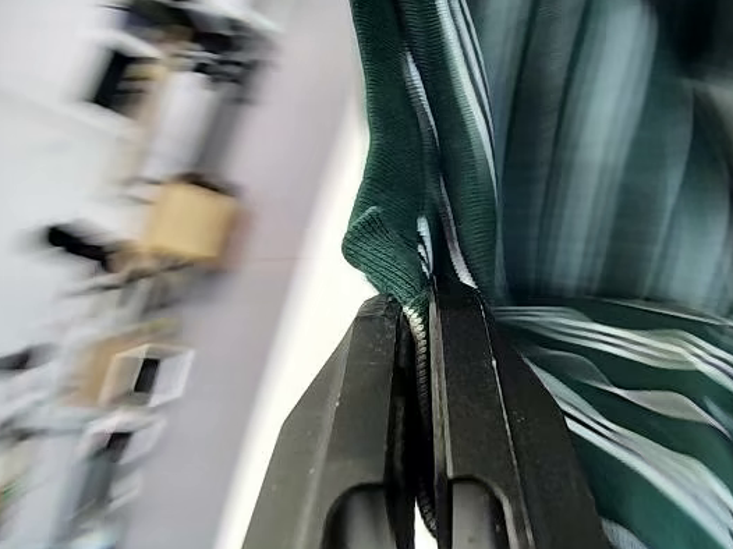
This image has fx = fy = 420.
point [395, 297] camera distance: 8cm
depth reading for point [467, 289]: 8cm
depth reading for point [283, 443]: 6cm
